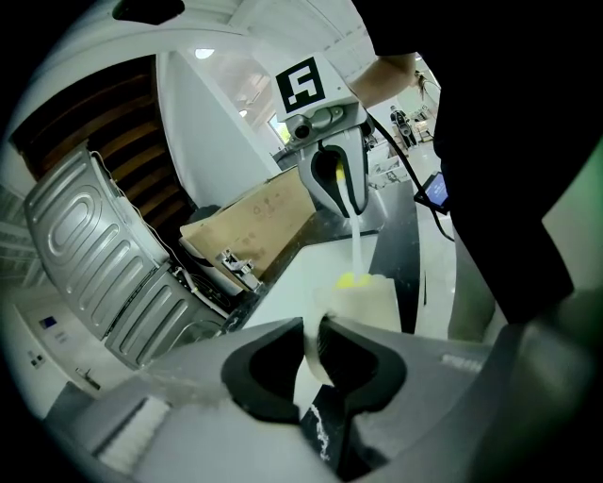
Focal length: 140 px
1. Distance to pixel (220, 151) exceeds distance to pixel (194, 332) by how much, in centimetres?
38.6 cm
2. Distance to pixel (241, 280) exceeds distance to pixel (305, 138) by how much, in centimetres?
28.5 cm
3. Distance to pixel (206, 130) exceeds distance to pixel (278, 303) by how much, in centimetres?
42.5 cm
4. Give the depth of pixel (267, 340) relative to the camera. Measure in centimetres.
6.7 cm
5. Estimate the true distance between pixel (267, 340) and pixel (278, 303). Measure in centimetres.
32.3 cm
